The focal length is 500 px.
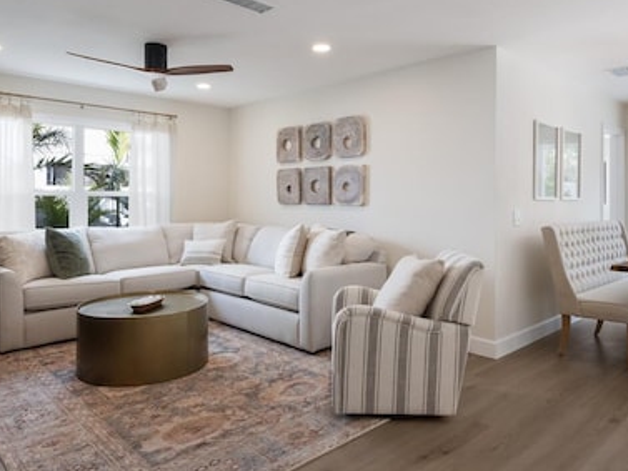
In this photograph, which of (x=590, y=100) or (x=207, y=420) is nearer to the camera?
(x=207, y=420)

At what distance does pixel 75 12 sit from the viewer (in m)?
3.18

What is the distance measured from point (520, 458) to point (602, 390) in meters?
1.21

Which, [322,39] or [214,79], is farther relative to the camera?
[214,79]

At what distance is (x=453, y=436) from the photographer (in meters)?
2.64

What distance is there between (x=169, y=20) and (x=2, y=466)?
2720 millimetres

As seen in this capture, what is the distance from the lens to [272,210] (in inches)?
236

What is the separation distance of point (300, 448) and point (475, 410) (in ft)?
3.58

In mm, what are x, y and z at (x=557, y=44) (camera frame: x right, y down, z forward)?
(1874, -1481, 3744)

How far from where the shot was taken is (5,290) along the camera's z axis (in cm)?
395

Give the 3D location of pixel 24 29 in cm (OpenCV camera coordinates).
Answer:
(-207, -148, 350)

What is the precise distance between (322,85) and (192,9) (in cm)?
227

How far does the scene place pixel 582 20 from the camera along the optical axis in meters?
3.24

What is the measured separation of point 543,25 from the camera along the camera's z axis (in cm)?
334

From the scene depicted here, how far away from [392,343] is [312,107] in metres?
3.35

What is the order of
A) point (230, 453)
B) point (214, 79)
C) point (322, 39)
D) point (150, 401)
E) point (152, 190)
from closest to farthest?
1. point (230, 453)
2. point (150, 401)
3. point (322, 39)
4. point (214, 79)
5. point (152, 190)

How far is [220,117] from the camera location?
21.2ft

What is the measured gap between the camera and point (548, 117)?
14.7 feet

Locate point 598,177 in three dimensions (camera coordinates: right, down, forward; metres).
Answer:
(3.11, -0.65, 5.40)

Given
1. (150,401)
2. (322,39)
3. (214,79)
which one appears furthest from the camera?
(214,79)

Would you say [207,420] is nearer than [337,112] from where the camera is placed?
Yes

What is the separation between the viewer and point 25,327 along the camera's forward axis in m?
4.06

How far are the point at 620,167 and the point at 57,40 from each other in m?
6.11
